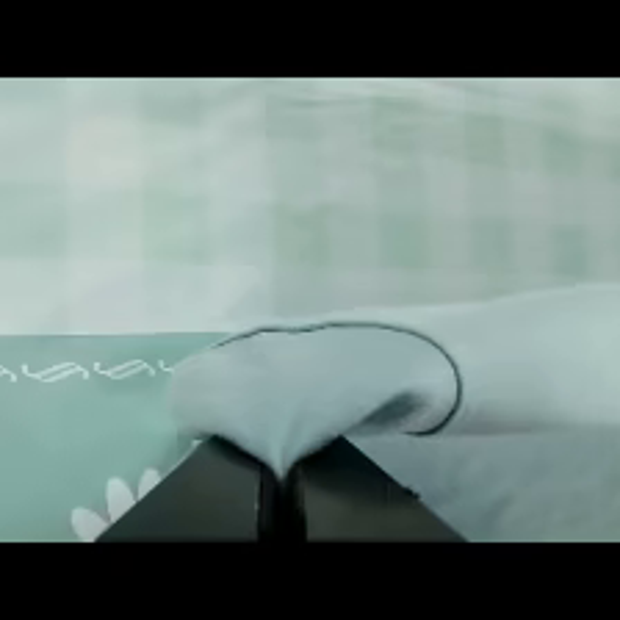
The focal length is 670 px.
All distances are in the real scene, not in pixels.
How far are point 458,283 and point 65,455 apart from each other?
279 mm

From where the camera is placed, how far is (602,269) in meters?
0.527

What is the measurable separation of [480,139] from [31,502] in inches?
14.83

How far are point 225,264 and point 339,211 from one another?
3.39 inches

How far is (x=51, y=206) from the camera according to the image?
343 mm

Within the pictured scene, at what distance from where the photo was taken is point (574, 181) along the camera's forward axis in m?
0.520

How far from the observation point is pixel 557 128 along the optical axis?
0.517 m

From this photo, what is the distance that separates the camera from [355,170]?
16.93 inches

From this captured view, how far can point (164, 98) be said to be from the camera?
14.76 inches

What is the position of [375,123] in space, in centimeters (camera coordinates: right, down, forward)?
(5.7, -13.1, 43.9)

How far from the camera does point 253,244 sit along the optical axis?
1.290 ft

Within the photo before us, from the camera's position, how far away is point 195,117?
383 millimetres

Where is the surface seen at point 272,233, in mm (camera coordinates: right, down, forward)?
(-10, -52, 400)

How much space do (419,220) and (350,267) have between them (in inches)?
2.59

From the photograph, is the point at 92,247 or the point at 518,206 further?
the point at 518,206

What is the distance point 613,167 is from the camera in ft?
1.776

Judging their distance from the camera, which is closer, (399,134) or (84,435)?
(84,435)

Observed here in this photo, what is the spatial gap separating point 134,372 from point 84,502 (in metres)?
0.070

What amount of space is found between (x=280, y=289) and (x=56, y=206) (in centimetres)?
13.4

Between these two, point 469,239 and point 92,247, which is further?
point 469,239

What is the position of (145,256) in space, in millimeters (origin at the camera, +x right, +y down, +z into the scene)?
(-78, -36, 364)
